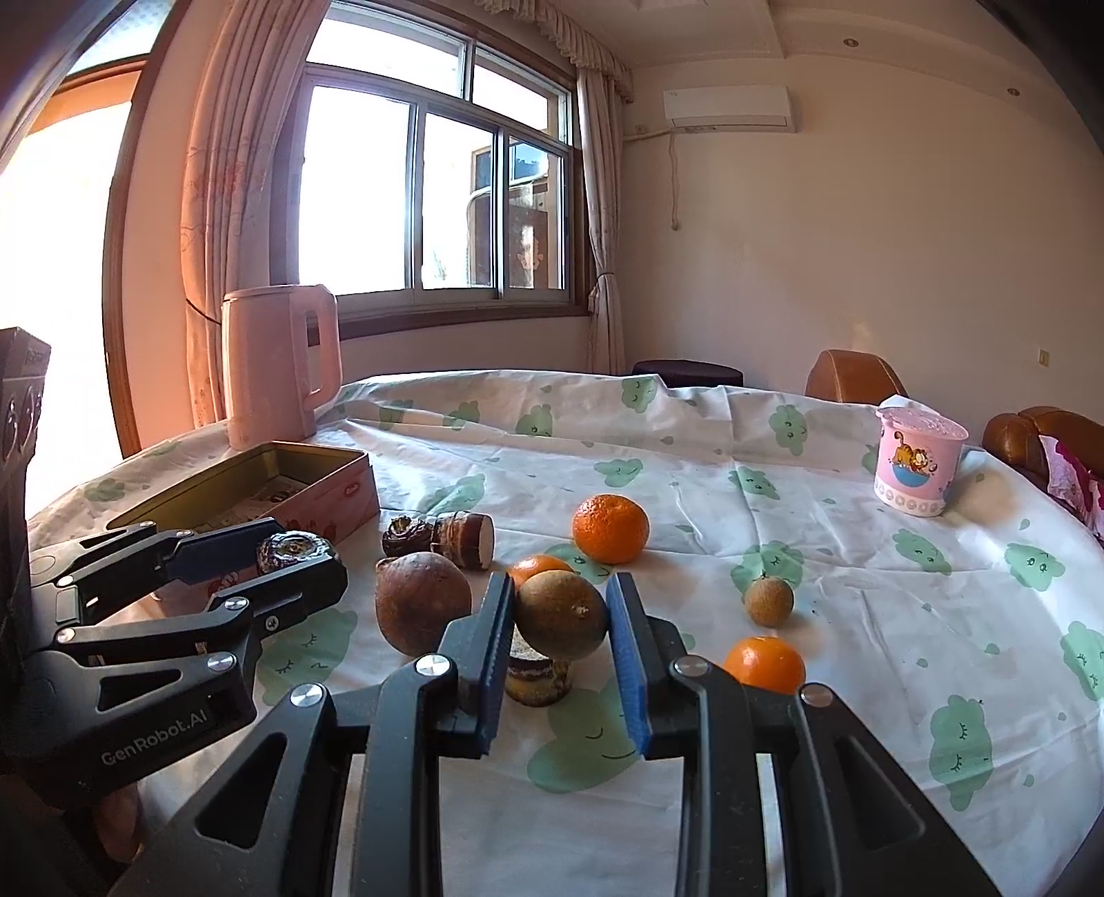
<question>Is the small orange at (607, 524) narrow enough for a 3 cm grip? Answer yes or no.</question>
<answer>No.</answer>
<question>Would you say the small orange at (607, 524) is closer to the viewer than the small round brown fruit at (561, 615), or farther from the viewer?</question>
<answer>Farther.</answer>
